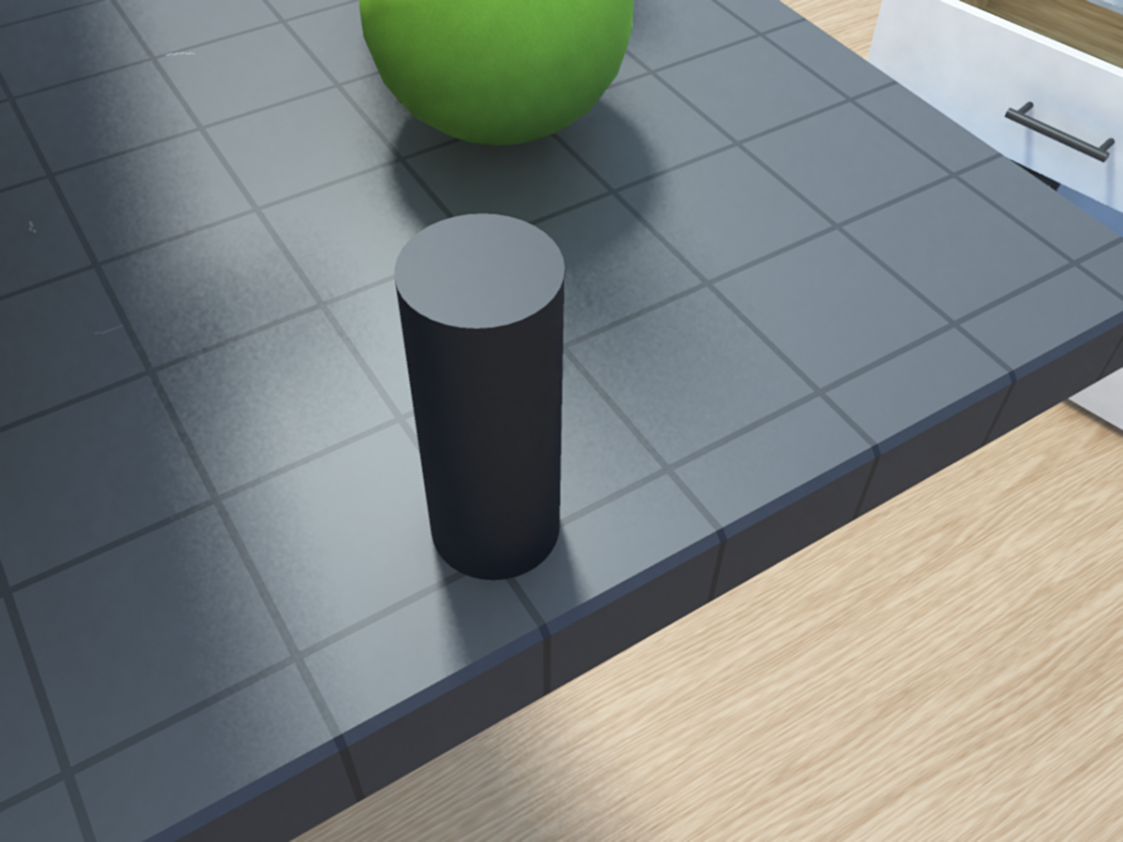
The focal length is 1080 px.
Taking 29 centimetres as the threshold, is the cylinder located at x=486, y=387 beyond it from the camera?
no
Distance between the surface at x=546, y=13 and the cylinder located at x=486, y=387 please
approximately 13.6 centimetres
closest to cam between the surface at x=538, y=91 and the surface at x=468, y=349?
the surface at x=468, y=349
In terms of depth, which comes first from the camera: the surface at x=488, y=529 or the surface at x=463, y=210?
the surface at x=488, y=529
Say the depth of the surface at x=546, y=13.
approximately 27.4 centimetres
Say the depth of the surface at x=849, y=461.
approximately 24.8 centimetres
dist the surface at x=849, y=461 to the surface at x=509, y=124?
approximately 13.0 centimetres
